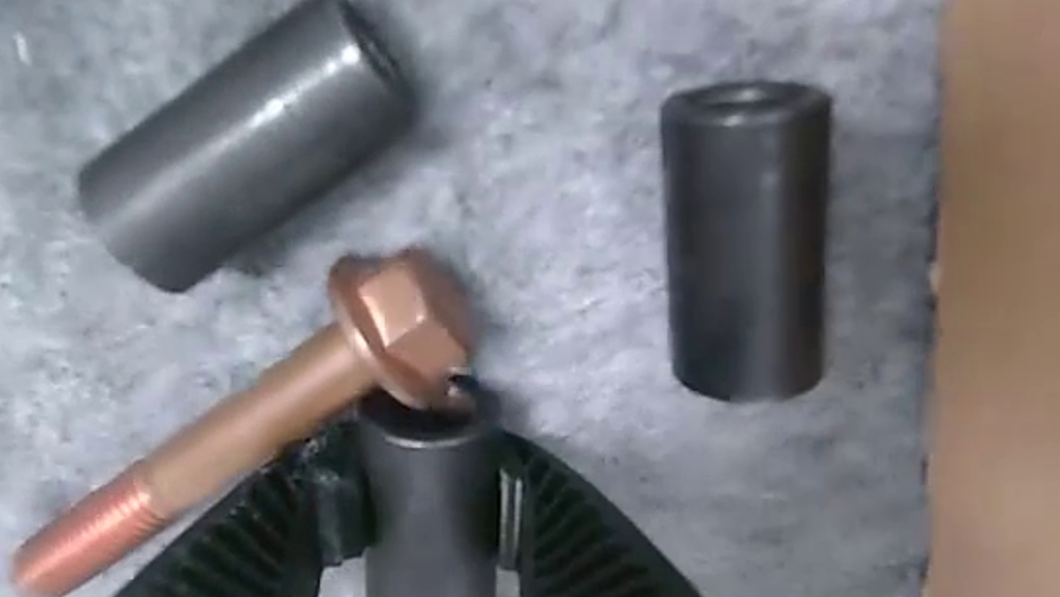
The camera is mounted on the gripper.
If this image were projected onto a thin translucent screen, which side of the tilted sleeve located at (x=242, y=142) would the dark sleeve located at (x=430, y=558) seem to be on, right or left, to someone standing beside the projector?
right

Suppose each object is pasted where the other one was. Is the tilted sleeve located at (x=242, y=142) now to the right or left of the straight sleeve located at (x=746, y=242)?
right

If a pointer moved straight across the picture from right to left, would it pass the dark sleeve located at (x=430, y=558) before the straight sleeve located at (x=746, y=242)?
no

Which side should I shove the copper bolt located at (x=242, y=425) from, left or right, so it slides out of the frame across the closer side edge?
right

